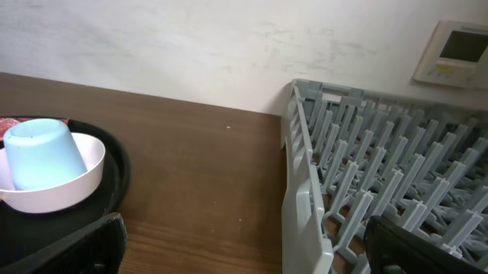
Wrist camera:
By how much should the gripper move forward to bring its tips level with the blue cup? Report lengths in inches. Roughly 5.9 inches
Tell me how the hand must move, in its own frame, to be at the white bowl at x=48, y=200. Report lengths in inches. 8.2 inches left; 4.0 inches down; 5.4 inches forward
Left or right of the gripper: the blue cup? Left
